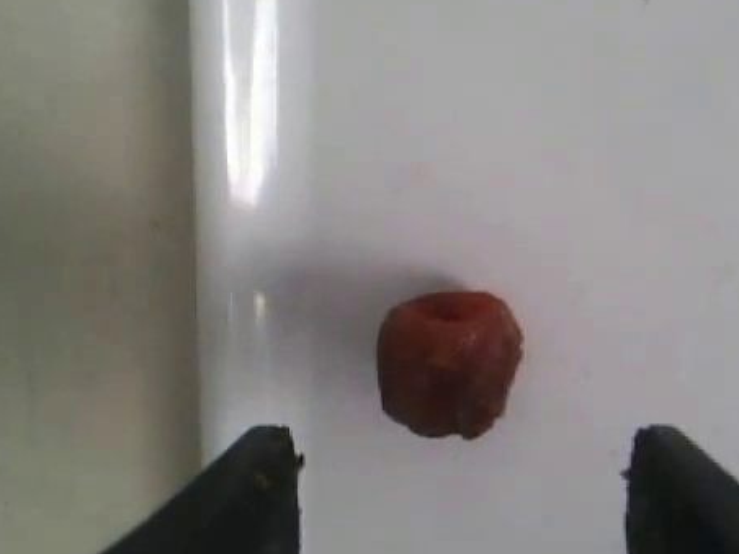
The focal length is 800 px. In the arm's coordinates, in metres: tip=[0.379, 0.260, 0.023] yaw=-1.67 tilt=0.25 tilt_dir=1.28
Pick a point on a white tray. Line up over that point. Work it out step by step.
White tray: pixel (682, 125)
Where the gripper would land: (490, 436)
Gap right in the picture ≈ 0.026 m
Gap up in the picture ≈ 0.050 m
Picture right, in the arm's axes = (cos(yaw), sin(yaw)) = (cos(-1.67), sin(-1.67)) = (-0.099, -0.995)
Picture up, in the arm's axes = (-sin(yaw), cos(yaw)) = (0.995, -0.099)
Move = gap right · picture right + gap up · picture up = 0.026 · (-0.099, -0.995) + 0.050 · (0.995, -0.099) = (0.047, -0.031) m
New position = tip + move = (0.379, 0.260) + (0.047, -0.031) = (0.426, 0.229) m
Distance to move = √(0.047² + (-0.031)²) = 0.056 m
Already lined up (within 0.02 m)? 0.056 ≥ 0.02, so no
